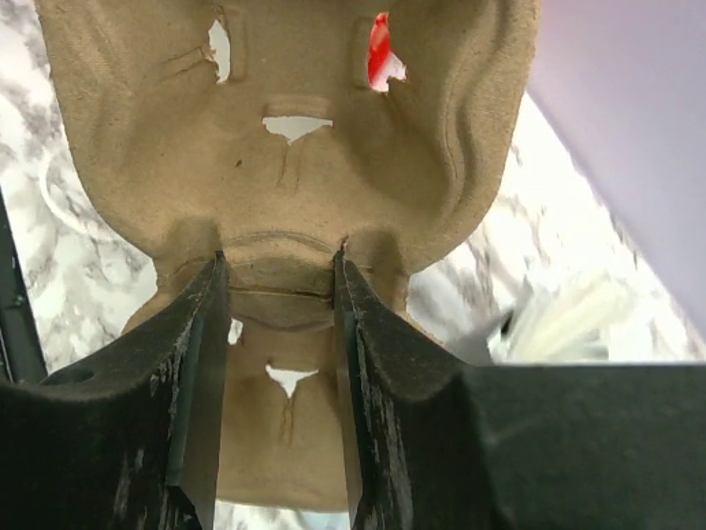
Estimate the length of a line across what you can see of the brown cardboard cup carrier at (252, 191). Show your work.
Real span ≈ 9.9 cm
Edges: (88, 191), (495, 191)
Span in the image = 495 - 88 = 407 px
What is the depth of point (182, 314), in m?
0.104
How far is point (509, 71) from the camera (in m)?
0.110
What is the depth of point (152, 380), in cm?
7.3
